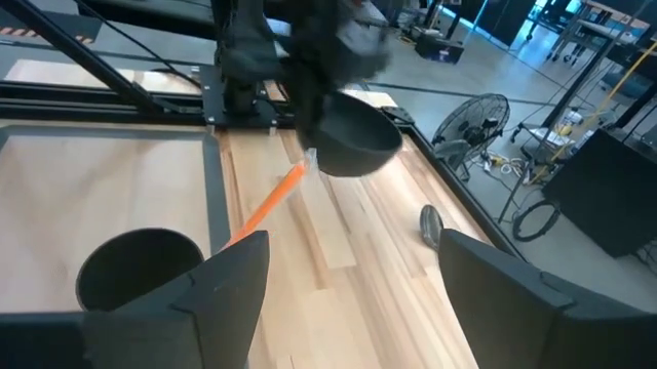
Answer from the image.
Input: Work out how far the spot at column 422, row 83 is from the camera's viewpoint. Report lengths in feet.
Output: 11.3
Input: Out of the spot at column 325, row 206 and the spot at column 652, row 80, which is closer in?
Output: spot at column 325, row 206
Input: The spot at column 548, row 241 and the spot at column 572, row 51: how much farther off is the second one? Report lengths in feet.
Output: 10.3
Input: How far does the camera sit from the spot at column 271, row 130? Report lengths in feet.
Output: 2.0
